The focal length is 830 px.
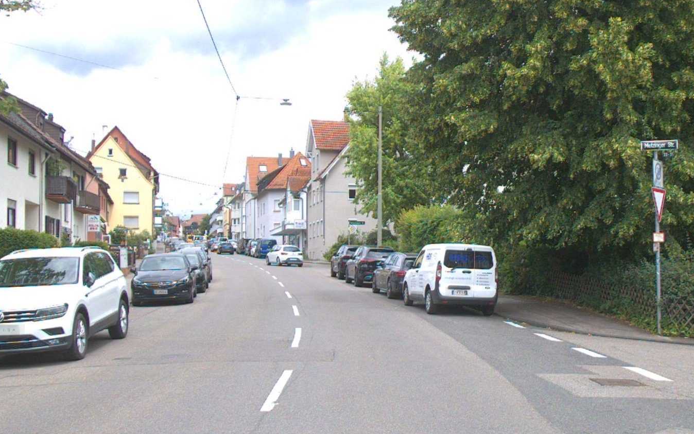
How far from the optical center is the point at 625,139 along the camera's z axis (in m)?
18.9

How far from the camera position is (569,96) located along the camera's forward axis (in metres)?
21.4

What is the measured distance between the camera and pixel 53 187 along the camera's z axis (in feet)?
151

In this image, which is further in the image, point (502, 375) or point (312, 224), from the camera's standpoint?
point (312, 224)

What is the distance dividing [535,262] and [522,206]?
5276 millimetres

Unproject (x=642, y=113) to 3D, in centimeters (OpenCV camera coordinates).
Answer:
(814, -274, 2253)

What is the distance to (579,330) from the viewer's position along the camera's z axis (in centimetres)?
1886

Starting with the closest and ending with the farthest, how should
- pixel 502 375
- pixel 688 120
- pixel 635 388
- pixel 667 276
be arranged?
pixel 635 388
pixel 502 375
pixel 667 276
pixel 688 120

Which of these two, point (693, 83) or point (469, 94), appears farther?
point (469, 94)

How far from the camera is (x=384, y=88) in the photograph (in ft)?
191

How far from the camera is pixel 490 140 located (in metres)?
21.8

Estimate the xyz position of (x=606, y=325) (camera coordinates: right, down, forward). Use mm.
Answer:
(6178, 2459, 19353)

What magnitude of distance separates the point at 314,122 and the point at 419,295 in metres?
56.8

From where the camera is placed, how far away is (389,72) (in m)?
58.1

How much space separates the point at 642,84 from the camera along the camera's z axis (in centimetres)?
1909

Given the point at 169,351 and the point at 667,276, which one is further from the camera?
the point at 667,276

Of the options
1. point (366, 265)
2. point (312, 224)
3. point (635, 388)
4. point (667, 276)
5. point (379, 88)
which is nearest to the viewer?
point (635, 388)

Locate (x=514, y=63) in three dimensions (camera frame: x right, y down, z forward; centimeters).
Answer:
(431, -379, 2133)

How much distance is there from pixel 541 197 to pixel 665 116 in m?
3.63

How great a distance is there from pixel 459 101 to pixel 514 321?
18.3 ft

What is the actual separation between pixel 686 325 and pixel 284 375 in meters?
10.9

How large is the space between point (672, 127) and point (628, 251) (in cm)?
570

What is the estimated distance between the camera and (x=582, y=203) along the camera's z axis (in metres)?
20.4
